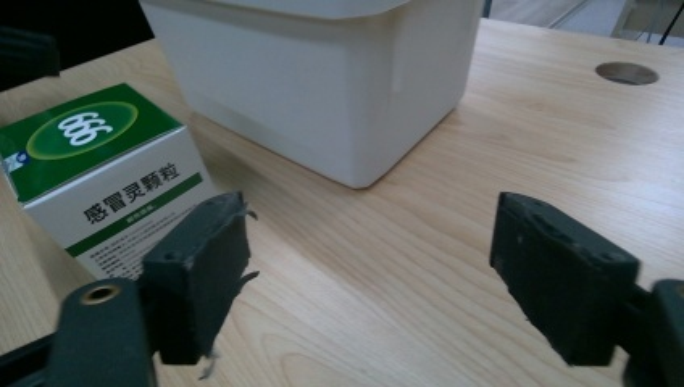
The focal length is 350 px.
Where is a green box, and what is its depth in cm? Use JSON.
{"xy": [104, 165], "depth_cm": 13.9}
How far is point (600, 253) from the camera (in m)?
0.064
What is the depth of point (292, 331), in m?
0.172
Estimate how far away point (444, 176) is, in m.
0.245
